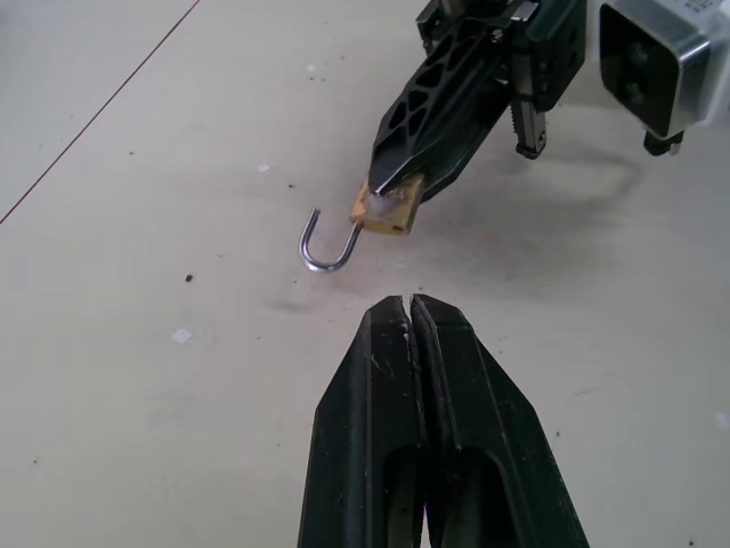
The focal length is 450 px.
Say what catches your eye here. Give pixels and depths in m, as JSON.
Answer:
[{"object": "padlock", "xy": [387, 211], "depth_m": 0.162}]

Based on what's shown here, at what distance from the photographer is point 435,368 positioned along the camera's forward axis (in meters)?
0.070

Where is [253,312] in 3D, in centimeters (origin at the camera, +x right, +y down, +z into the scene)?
(-4.3, 1.4, 17.5)

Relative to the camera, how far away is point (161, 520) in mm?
132

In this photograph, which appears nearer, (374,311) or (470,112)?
(374,311)

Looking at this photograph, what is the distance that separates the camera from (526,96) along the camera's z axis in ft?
0.587

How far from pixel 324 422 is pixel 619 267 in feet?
0.556

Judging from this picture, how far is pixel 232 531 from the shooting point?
13.0 cm

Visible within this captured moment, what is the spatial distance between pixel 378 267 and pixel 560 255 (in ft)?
0.259

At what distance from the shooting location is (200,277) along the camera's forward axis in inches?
7.19

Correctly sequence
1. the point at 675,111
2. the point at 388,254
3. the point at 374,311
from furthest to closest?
1. the point at 388,254
2. the point at 675,111
3. the point at 374,311

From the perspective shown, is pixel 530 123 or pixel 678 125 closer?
pixel 678 125

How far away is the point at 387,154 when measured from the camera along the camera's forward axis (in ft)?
0.542

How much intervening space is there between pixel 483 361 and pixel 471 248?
127 mm

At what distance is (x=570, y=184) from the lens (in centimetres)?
21.6

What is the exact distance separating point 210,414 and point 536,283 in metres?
0.134

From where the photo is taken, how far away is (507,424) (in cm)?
6.3

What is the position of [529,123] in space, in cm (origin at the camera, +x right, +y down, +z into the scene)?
(7.1, -6.5, 19.2)
